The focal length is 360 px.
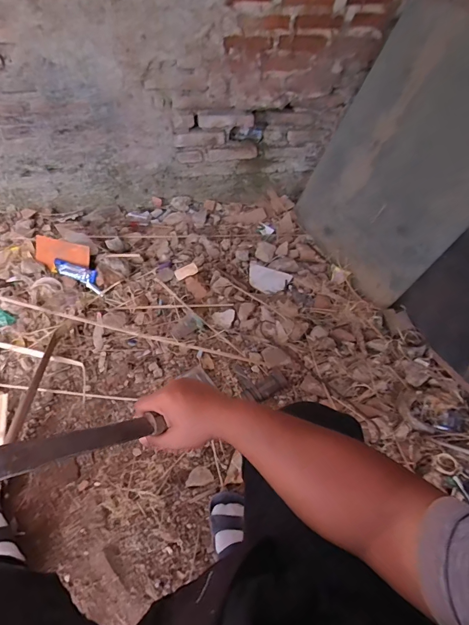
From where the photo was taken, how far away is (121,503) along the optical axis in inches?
30.91

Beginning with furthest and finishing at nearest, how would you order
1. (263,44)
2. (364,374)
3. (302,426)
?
(263,44) → (364,374) → (302,426)

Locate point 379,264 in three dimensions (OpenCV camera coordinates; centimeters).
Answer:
(51.2, -16.8, 126.9)

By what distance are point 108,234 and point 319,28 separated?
1.092 meters

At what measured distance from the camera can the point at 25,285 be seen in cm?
112.5

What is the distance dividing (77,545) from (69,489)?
0.115 m

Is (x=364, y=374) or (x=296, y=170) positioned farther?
(x=296, y=170)

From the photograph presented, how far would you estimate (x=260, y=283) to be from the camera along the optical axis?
129.1 centimetres

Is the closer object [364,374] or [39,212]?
[364,374]

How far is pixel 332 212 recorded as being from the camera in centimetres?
138.6

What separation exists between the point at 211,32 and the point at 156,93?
27.0 cm

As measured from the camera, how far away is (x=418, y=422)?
91.2 centimetres

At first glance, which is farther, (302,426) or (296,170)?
(296,170)

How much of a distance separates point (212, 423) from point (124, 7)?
1.329 metres

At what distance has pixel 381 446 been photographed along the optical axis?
883 mm

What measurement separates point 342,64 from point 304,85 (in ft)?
0.502

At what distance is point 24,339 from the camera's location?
1025mm

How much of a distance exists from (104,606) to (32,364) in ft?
2.018

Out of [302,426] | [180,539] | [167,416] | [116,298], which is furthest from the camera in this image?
[116,298]

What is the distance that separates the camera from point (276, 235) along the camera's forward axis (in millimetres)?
1506

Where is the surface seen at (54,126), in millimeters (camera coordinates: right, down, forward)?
(-656, -674, 1309)

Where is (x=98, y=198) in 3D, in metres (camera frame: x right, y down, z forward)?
(-0.572, -0.478, 1.513)

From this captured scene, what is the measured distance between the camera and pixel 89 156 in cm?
140.0
